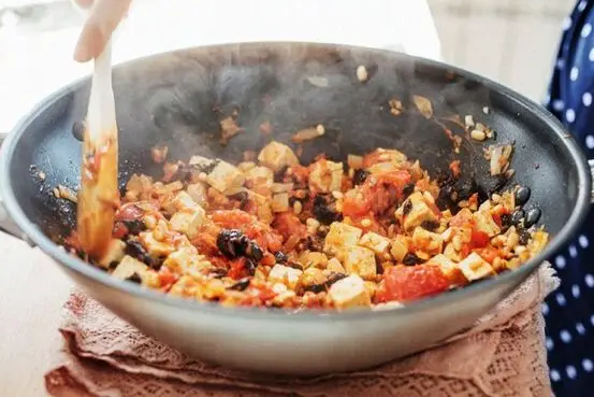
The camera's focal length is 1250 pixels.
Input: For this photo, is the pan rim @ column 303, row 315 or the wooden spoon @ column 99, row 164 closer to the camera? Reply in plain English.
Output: Of the wooden spoon @ column 99, row 164 and the pan rim @ column 303, row 315, the one nearer the lens is the pan rim.
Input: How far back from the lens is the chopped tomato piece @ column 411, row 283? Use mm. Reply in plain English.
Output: From the lens, the chopped tomato piece @ column 411, row 283 is about 636 mm away.
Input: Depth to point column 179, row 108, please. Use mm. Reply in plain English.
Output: The camera sees point column 179, row 108 at a depth of 761 mm.
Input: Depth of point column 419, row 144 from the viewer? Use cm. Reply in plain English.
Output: Measured from the camera, point column 419, row 144 is 77.4 cm away.
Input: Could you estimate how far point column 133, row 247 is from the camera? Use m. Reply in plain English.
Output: The camera sees point column 133, row 247 at a depth of 0.654 m.
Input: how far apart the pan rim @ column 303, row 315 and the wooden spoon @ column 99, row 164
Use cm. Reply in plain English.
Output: The distance of the pan rim @ column 303, row 315 from the wooden spoon @ column 99, row 164 is about 17.3 cm.
